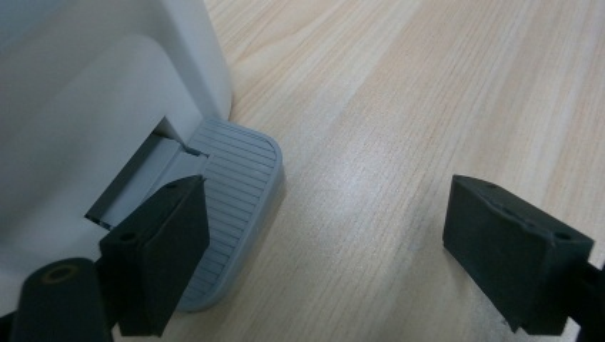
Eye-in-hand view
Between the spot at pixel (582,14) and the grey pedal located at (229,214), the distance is 19.9 cm.
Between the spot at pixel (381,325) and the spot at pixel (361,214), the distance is 3.8 cm.
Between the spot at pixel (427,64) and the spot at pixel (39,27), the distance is 14.8 cm.
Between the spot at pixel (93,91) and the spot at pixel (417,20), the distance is 16.2 cm.
